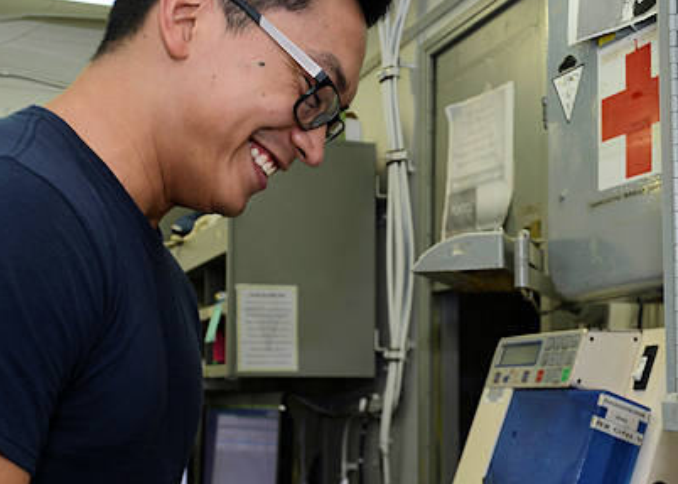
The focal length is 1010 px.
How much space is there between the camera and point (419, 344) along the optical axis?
2.60m

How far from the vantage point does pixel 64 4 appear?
3.30 metres

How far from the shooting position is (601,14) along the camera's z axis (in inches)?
60.7

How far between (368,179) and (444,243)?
100cm

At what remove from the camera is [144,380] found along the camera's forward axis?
3.03 feet

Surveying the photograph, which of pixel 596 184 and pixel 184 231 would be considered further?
pixel 184 231

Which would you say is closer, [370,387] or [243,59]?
[243,59]

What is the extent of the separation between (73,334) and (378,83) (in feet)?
7.59

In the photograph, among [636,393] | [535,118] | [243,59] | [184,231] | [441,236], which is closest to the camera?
[243,59]

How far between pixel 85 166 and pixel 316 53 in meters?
0.30

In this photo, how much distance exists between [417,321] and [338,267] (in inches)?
11.5

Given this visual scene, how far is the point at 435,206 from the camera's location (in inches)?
102

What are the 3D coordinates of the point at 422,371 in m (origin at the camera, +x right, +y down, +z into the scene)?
(0.21, 0.33, 2.58)

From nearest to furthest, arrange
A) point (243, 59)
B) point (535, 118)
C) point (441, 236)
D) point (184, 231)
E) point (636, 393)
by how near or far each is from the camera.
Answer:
point (243, 59), point (636, 393), point (535, 118), point (441, 236), point (184, 231)

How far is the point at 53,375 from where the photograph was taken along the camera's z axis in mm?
802

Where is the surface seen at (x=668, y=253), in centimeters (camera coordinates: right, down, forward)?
(37, 1, 113)

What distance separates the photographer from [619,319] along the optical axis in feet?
6.19

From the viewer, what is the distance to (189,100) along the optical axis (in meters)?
1.08

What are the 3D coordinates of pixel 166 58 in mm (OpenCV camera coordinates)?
(-180, -191, 1086)

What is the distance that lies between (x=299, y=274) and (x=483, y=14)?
850 millimetres

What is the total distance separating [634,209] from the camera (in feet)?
4.80

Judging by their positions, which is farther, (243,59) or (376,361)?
(376,361)

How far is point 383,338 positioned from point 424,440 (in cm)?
39
